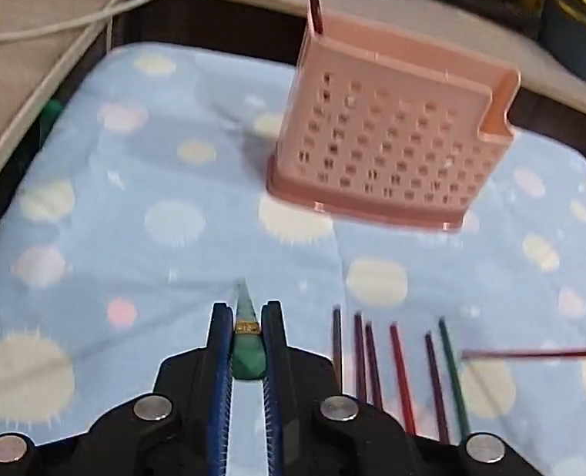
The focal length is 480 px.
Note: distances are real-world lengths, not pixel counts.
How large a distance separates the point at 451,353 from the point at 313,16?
26.5 cm

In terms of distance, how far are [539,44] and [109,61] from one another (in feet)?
2.689

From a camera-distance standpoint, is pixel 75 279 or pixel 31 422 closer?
pixel 31 422

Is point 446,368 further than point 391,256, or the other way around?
point 391,256

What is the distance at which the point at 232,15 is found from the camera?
697 millimetres

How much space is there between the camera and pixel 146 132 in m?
0.399

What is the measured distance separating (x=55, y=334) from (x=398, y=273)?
0.838ft

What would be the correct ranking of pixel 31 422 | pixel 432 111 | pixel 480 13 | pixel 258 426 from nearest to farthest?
1. pixel 31 422
2. pixel 258 426
3. pixel 432 111
4. pixel 480 13

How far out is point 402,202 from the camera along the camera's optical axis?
0.390 metres

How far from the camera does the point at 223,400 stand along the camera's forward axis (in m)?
0.084

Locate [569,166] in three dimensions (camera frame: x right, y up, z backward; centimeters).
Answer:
(38.5, 8.8, -57.0)

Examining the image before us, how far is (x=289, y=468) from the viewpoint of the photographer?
0.225 ft

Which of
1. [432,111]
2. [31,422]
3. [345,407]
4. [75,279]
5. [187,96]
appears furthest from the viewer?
[187,96]

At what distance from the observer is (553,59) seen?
0.787 metres

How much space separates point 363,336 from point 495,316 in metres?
0.127

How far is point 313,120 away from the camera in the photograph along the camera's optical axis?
1.093ft

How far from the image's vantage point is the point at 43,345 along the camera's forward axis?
0.258 m

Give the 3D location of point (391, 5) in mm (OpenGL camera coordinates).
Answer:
(166, 368, -683)

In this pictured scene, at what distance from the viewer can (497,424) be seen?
0.304m

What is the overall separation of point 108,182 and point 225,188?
0.312 feet

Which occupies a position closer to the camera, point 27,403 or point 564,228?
point 27,403

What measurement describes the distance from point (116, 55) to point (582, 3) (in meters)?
0.800

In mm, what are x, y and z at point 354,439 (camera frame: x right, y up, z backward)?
(10, -32, -70)
